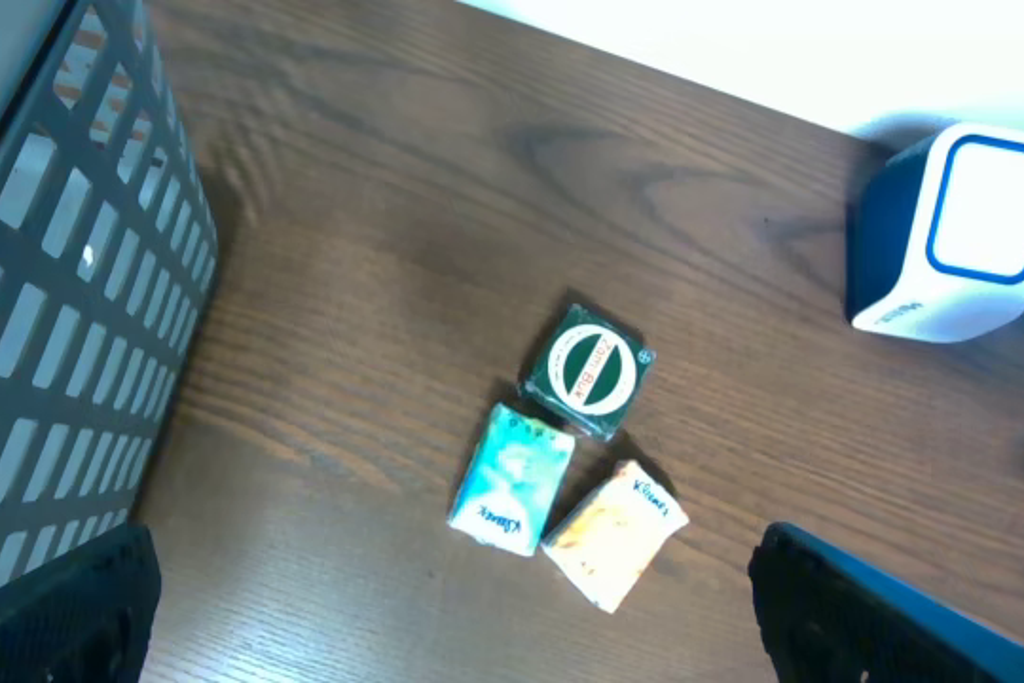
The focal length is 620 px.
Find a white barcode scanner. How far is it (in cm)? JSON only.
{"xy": [949, 230], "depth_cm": 37.2}
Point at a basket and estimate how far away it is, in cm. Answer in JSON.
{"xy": [31, 234], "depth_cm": 16.5}
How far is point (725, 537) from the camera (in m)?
0.390
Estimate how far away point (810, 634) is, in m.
0.077
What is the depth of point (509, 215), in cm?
42.5
